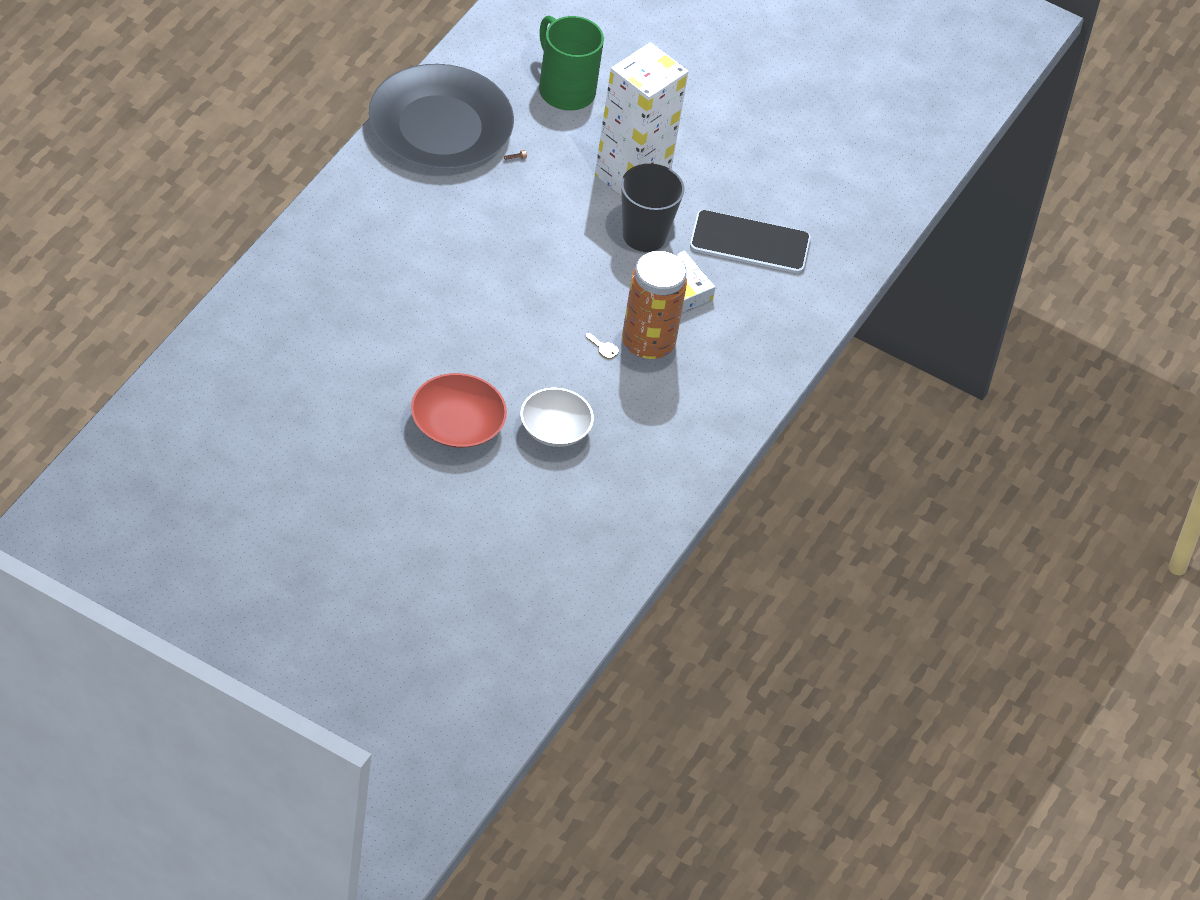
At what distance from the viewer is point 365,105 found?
6.199 metres

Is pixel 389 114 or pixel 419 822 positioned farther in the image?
pixel 389 114

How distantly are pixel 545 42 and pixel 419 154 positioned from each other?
0.231 metres

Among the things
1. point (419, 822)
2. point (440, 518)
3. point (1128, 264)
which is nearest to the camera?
point (419, 822)

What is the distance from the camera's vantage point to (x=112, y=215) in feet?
19.631

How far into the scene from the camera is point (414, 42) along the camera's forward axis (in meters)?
6.306

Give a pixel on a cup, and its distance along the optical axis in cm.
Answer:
(649, 205), 493.8 cm

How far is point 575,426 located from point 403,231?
38.9cm

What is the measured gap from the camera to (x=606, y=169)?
16.321ft

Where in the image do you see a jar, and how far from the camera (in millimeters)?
(654, 305), 4719 millimeters

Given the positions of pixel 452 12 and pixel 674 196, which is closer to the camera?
pixel 674 196

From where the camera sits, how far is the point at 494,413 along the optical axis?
185.16 inches

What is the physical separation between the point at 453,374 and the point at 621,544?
31.8 centimetres

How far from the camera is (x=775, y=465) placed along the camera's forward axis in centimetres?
579.9

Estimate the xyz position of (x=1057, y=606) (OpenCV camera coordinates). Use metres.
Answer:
(0.692, 0.237, 5.681)

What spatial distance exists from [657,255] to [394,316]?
351mm

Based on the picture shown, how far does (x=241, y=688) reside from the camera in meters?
3.776

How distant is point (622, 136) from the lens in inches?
193.27

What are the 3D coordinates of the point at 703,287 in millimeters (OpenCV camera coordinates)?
(134, -210, 4858)
